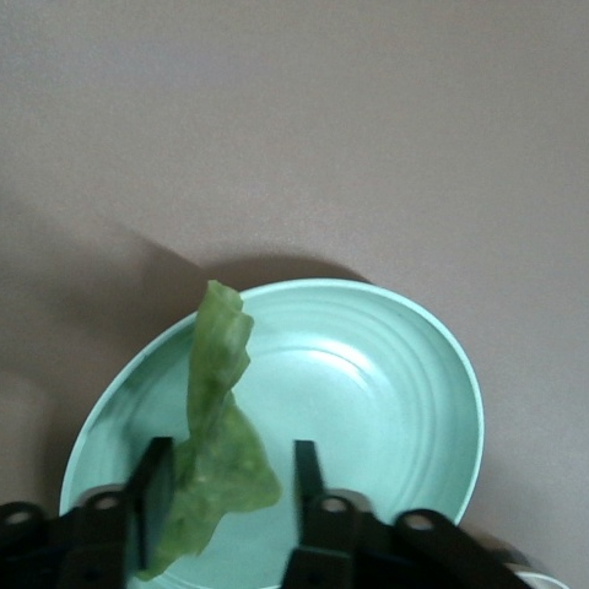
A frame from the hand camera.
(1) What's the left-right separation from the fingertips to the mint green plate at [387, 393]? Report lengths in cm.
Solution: right 6.9 centimetres
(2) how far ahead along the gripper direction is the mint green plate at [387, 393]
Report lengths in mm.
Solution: 61 millimetres
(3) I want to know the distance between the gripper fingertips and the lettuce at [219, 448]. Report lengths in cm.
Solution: 1.2 centimetres
